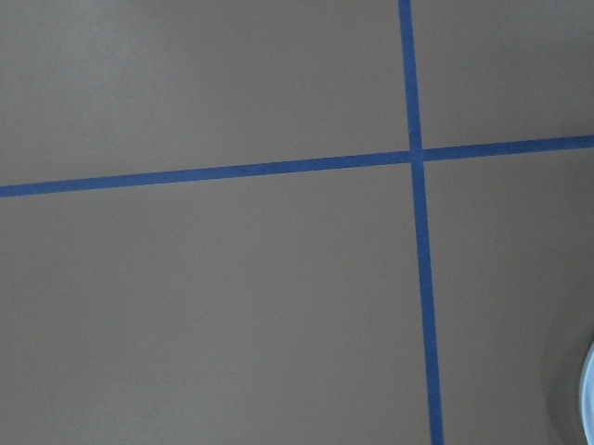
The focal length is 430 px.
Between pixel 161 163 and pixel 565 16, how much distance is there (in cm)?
35.3

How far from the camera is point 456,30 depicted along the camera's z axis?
1.152 ft

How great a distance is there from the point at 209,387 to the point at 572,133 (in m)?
0.36

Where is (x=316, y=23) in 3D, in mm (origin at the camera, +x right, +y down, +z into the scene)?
(17, -169, 363)

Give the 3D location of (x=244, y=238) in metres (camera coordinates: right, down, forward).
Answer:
(-0.044, 0.012, 0.361)

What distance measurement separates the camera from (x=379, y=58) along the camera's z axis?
1.168ft

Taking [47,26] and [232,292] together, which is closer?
[232,292]

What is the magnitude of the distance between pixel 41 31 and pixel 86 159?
0.13 meters

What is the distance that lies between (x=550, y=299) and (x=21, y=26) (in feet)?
1.68

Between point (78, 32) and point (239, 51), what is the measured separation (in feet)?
0.49

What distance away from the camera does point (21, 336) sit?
378mm

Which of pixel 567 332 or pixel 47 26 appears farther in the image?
pixel 47 26

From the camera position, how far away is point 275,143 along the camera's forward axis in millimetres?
362

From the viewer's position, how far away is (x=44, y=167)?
1.253 ft

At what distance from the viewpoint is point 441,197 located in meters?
0.35

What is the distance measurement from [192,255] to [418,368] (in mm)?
206

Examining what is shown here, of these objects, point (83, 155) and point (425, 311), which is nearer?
point (425, 311)

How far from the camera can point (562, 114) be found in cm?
34.0

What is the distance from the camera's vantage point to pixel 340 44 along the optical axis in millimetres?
360

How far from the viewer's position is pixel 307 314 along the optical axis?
35.3cm

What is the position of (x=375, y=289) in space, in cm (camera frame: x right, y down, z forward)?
(6.3, 5.3, 34.9)
